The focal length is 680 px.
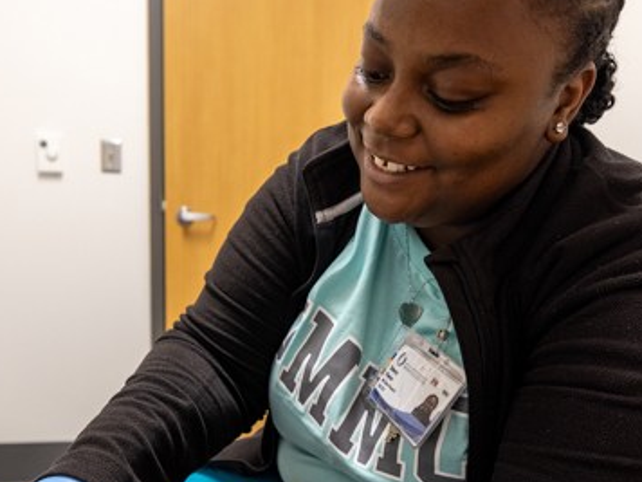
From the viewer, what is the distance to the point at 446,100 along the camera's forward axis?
0.76m

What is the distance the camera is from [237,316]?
3.26 feet

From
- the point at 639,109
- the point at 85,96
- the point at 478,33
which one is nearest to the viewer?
the point at 478,33

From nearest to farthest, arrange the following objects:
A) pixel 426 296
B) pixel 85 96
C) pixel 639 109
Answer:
pixel 426 296 < pixel 639 109 < pixel 85 96

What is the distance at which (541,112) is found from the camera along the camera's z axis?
778 mm

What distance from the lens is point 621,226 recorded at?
74 cm

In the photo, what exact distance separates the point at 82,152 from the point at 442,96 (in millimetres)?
1819

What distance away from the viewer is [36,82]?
2.25 metres

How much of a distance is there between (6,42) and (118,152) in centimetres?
50

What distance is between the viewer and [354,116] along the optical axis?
87 cm

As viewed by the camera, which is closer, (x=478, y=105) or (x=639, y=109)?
(x=478, y=105)

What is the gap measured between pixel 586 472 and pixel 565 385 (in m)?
0.08

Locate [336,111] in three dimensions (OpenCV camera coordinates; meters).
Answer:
(0.03, -0.46, 2.65)

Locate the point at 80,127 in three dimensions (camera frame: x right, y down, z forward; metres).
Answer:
(-0.83, -0.39, 2.30)

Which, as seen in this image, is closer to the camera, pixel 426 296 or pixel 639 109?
pixel 426 296

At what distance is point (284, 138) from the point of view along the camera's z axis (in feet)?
8.49

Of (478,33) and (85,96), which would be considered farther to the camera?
(85,96)

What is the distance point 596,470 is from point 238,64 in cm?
209

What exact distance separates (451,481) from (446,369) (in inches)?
4.9

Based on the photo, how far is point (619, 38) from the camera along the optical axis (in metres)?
1.74

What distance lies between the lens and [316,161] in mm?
964

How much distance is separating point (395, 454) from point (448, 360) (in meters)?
0.12

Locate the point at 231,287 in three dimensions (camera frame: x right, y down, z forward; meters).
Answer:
(-0.13, 0.07, 1.00)
